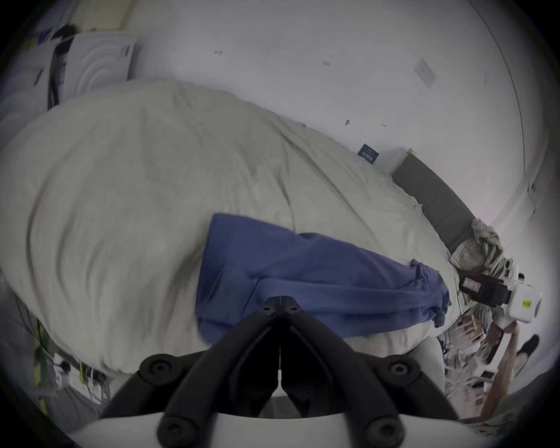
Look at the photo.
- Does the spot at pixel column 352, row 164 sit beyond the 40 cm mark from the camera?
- Yes.
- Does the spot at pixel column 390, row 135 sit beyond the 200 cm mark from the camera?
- No.
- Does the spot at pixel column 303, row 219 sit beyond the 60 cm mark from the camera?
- No.
